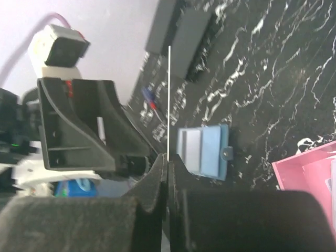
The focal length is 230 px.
When you look at this photo, can you tell me which of the two, the spot at (113, 11) or the spot at (249, 16), is positioned farther away from the camera that took it? Tell me briefly.

The spot at (113, 11) is the farther one.

How much farther from the camera is the spot at (255, 81) than the spot at (62, 100)? Tell me briefly.

171 millimetres.

Please determine how far apart the spot at (50, 92) and the card holder @ (203, 152) are. Tell me briefly.

It comes to 316 millimetres.

Checking: how far is the spot at (249, 16) from the spot at (209, 75)? Tell me briefly.

It comes to 137 millimetres.

Give me the range from the camera to the spot at (246, 179). Tell me briefly.

The spot at (246, 179) sits about 397 millimetres away.

What's the depth to the card holder @ (203, 152)? Tell me briefly.

Around 467 millimetres.

Could you tell me how far apart the spot at (62, 100) and the spot at (255, 81) really are? Tell me briefly.

Just about 323 millimetres.

Please determine whether the spot at (50, 92) is closer to the camera than the spot at (209, 75). Write 1 for yes and 0 for no.

1

